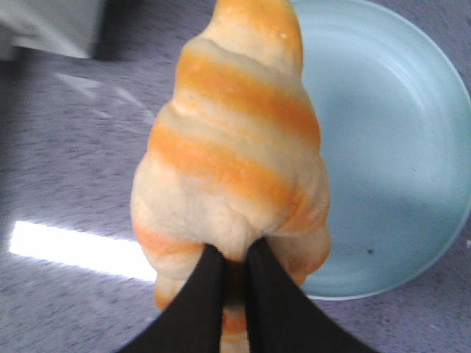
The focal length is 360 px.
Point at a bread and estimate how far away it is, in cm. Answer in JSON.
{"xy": [231, 173], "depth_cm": 11.4}
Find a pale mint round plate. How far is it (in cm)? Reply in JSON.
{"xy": [390, 97], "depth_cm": 26.3}
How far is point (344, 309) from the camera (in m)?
0.259
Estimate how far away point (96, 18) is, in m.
0.251
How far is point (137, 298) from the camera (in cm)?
26.0
